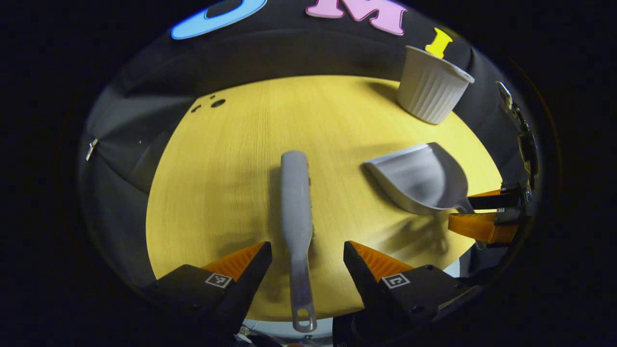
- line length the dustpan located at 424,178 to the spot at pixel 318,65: 430 millimeters.
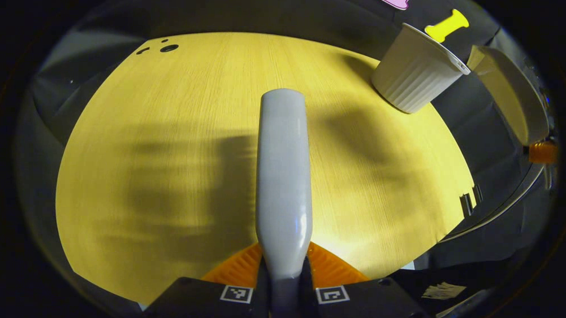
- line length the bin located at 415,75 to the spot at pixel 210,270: 399 millimeters.
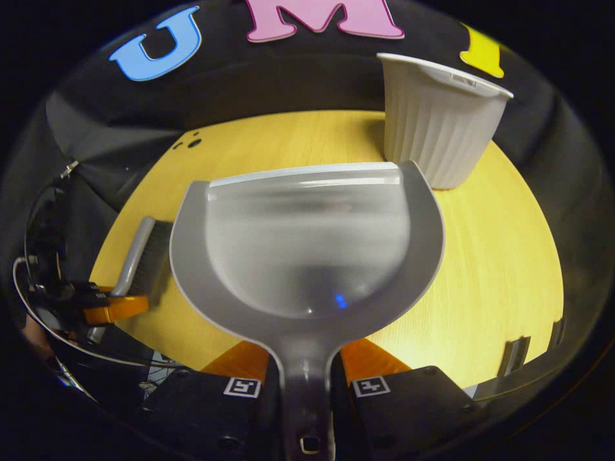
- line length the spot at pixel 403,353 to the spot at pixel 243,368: 151 millimeters.
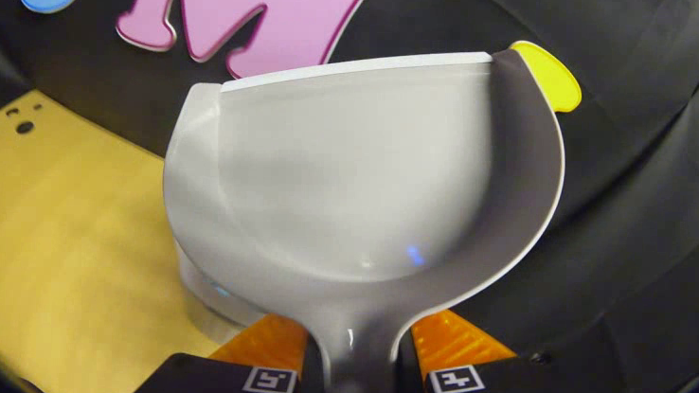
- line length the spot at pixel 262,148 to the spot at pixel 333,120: 47 millimeters.
